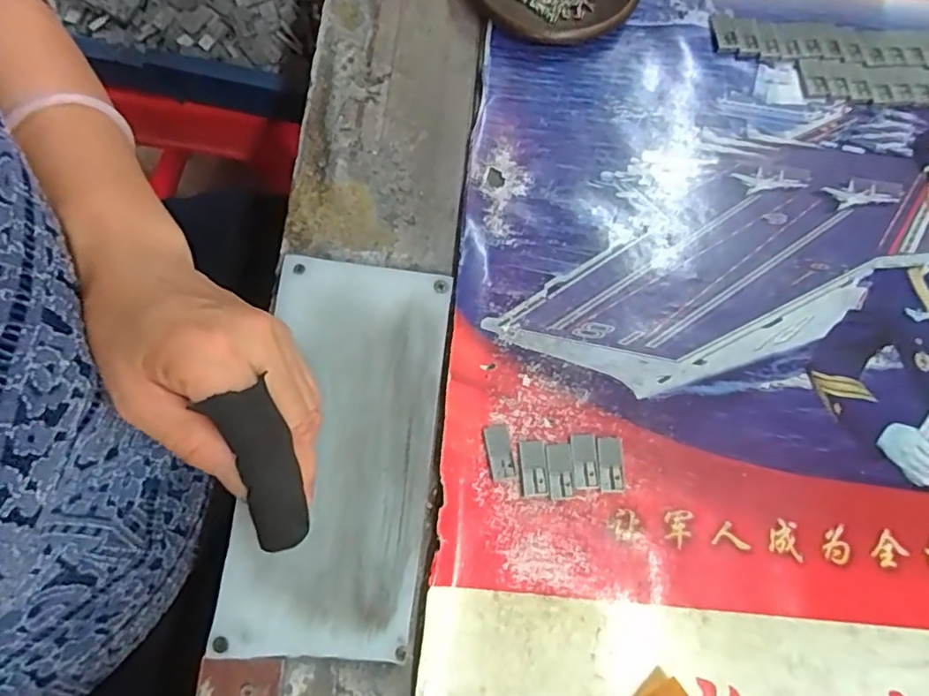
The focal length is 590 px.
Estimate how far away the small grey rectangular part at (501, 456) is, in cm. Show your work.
Edge pixels: (494, 424), (504, 480)
True span ≈ 3.0 cm
Apparent span = √((504 - 494)² + (480 - 424)²) = 57 px
Distance = focal length · true span / apparent span = 590 · 3.0 / 57 = 31.1 cm
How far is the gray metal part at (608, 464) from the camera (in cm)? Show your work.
Edge pixels: (608, 436), (612, 492)
True span ≈ 2.9 cm
Apparent span = √((612 - 608)² + (492 - 436)²) = 56 px
Distance = focal length · true span / apparent span = 590 · 2.9 / 56 = 30.6 cm
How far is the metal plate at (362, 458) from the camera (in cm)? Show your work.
Edge pixels: (372, 265), (302, 655)
True span ≈ 20.3 cm
Apparent span = √((372 - 302)² + (655 - 265)²) = 396 px
Distance = focal length · true span / apparent span = 590 · 20.3 / 396 = 30.2 cm
